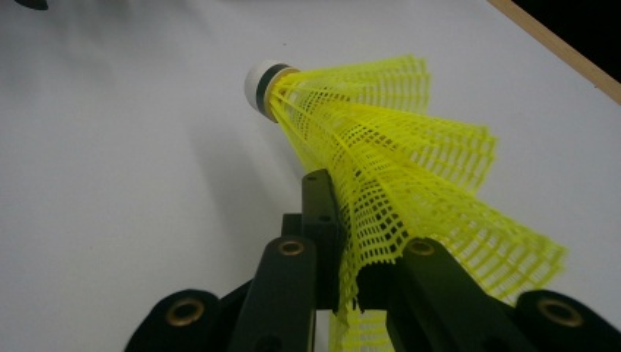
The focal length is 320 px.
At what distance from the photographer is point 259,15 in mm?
279

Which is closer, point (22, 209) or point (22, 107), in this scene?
point (22, 209)

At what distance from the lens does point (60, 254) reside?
0.143 metres

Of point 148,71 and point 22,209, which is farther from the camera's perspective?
point 148,71

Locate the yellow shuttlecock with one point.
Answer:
(396, 154)

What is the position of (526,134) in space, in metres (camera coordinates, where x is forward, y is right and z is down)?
(0.258, 0.177, -0.034)

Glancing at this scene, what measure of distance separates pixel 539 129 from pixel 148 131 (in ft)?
0.981

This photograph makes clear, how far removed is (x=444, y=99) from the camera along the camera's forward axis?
26.4 cm

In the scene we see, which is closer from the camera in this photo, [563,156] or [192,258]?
[192,258]

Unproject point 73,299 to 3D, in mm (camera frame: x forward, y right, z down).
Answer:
(135, -101, 53)

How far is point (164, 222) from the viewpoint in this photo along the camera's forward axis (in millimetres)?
161

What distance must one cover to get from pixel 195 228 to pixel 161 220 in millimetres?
17

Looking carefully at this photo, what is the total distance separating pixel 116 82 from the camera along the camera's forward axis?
0.674 ft

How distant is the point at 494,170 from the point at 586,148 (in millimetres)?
106

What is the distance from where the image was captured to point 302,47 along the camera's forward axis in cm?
26.5

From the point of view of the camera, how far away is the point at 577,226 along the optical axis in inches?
8.39

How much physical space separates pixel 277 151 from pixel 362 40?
155mm

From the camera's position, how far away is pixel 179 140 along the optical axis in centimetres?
19.0
